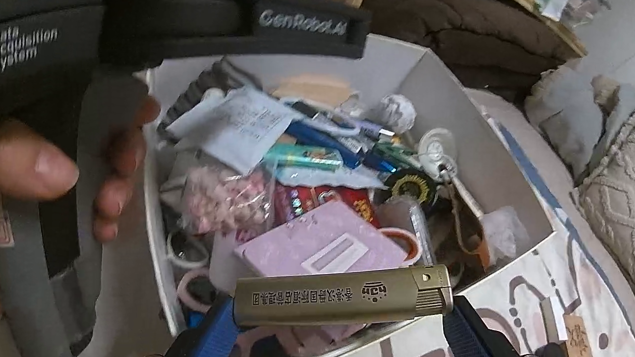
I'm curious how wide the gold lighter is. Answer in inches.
0.7 inches

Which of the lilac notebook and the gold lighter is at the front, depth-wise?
the gold lighter

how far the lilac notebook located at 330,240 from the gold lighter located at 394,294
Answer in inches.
3.1 inches

